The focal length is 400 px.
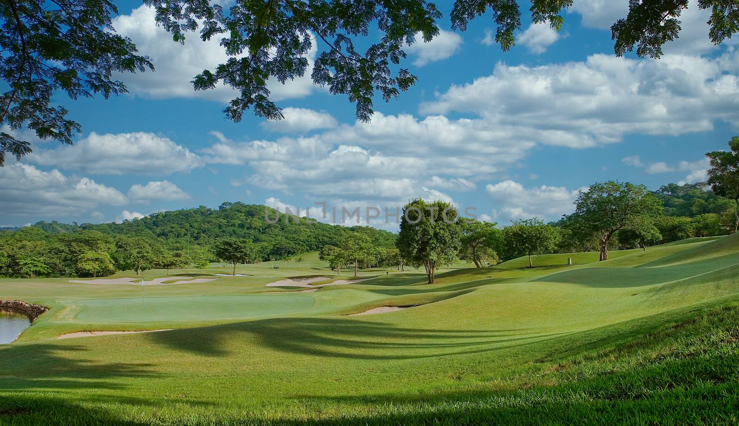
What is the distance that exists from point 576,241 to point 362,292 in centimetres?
4920

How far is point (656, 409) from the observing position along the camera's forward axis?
3898mm

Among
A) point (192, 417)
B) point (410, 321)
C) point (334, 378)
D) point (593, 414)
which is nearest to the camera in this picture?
point (593, 414)

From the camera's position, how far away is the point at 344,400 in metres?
7.18

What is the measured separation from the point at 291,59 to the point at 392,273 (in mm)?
69458

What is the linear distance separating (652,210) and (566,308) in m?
42.9

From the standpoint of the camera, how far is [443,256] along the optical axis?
51.2 m

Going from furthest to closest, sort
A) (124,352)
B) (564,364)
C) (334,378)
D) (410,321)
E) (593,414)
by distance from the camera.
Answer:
(410,321) → (124,352) → (334,378) → (564,364) → (593,414)

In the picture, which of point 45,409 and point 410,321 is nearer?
point 45,409

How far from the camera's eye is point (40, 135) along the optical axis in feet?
31.2

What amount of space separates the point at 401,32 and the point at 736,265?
67.3 ft

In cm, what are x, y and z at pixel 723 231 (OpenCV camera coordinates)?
(6427, 344, 7300)

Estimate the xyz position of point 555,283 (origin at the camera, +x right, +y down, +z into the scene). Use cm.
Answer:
(1148, 436, 2480)

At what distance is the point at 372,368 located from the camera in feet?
35.9

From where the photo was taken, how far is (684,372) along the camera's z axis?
4.94m

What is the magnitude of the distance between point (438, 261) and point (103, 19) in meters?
47.0

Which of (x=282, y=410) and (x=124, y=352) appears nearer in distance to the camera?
(x=282, y=410)

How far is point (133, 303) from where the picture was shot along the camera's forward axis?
3033 centimetres

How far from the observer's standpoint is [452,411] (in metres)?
4.79

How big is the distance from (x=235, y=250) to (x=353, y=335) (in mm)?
63786

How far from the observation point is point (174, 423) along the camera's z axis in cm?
535

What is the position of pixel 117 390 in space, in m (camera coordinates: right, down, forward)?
(-5.70, 4.02, 9.07)

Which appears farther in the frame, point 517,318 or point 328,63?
point 517,318
